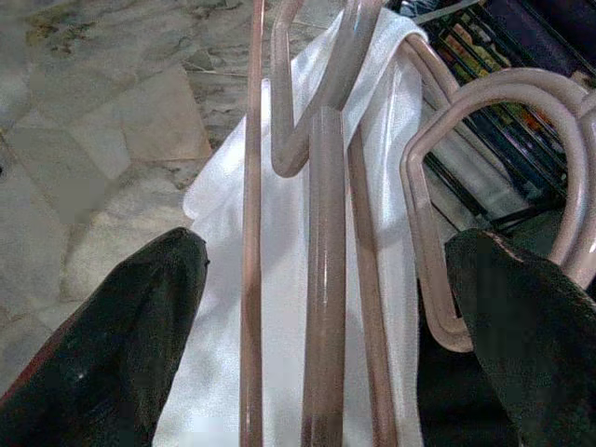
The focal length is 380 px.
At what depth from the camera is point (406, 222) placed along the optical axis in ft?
0.538

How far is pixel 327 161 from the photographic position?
103mm

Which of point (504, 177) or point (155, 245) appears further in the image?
point (504, 177)

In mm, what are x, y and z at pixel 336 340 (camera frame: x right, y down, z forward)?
(9, 26, 80)

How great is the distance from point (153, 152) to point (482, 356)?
3.027 feet

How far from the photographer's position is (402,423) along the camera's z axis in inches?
4.91

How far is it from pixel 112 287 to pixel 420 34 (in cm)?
17.4

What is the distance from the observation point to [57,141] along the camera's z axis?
2.725 ft

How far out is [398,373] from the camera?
133 mm

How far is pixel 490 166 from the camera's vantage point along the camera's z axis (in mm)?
1189

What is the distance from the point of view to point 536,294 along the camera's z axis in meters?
0.070

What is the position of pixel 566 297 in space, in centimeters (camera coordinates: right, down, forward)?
(4.8, 1.4, 6.7)

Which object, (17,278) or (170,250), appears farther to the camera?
(17,278)

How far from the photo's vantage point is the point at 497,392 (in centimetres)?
8.2

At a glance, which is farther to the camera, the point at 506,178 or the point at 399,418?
the point at 506,178

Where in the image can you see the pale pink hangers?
(326, 279)

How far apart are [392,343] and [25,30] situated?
1148 millimetres

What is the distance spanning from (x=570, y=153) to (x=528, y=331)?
68 mm
